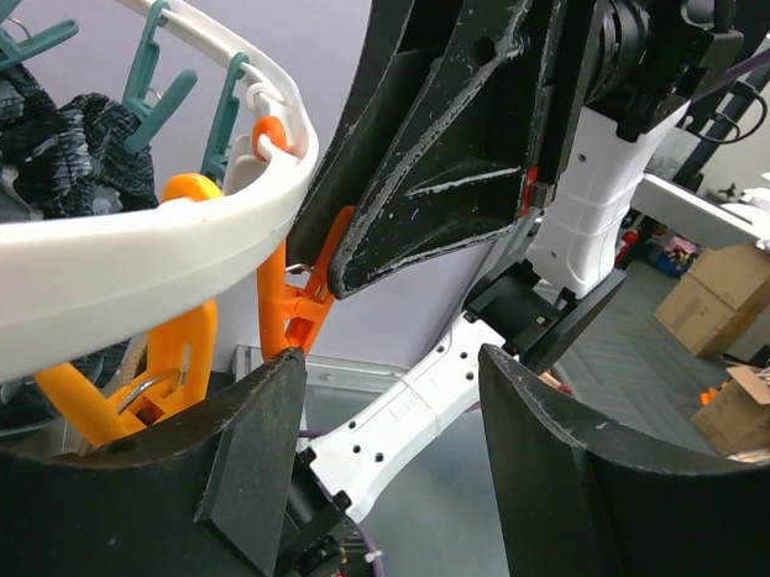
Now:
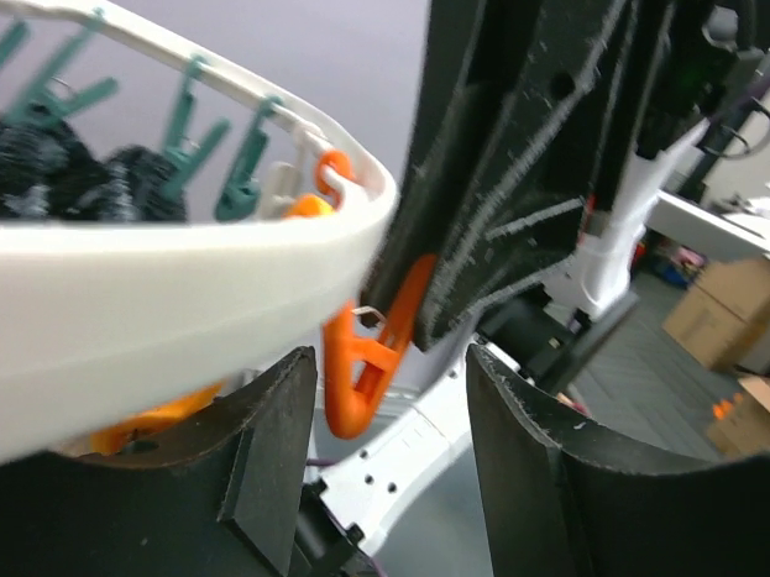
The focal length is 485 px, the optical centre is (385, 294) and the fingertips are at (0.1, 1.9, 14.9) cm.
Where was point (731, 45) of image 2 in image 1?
[708, 26]
